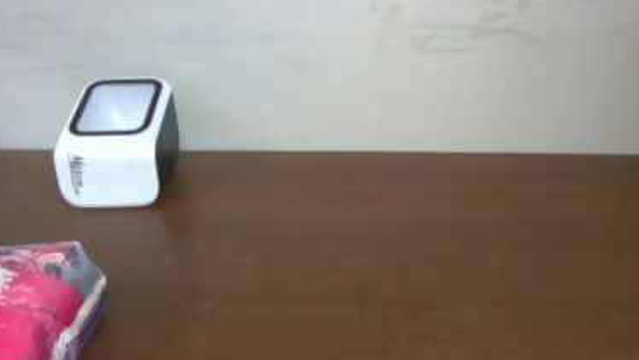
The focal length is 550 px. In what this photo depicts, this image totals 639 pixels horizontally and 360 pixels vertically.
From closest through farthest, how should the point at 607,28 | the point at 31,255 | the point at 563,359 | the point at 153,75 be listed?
the point at 563,359 < the point at 31,255 < the point at 607,28 < the point at 153,75

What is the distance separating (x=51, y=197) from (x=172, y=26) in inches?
8.25

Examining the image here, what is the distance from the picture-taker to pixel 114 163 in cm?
51.1

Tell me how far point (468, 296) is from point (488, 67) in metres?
0.291

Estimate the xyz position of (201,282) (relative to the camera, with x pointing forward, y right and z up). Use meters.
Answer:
(0.421, -0.087, -0.078)

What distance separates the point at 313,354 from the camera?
0.344 meters

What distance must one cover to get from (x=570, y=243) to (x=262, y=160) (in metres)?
0.335

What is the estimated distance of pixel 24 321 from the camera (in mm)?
305

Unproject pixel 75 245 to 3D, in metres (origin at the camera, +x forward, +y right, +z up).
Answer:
(0.366, -0.154, -0.042)

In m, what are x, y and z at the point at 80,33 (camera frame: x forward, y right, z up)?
(0.612, -0.246, 0.152)

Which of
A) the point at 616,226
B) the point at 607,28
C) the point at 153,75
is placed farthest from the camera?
the point at 153,75

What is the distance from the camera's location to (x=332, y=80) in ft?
1.984

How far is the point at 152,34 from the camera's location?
60.5 cm

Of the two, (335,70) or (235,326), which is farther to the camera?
(335,70)

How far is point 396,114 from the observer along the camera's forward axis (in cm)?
61.4

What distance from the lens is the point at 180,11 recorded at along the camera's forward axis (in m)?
0.591

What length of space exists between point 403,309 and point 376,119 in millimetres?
289

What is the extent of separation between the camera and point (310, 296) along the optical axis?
398 mm

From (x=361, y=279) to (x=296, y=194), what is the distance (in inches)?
6.10

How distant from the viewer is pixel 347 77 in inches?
23.71

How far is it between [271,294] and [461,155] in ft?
1.016

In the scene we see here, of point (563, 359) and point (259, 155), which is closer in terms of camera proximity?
point (563, 359)

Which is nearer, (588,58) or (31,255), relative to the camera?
(31,255)
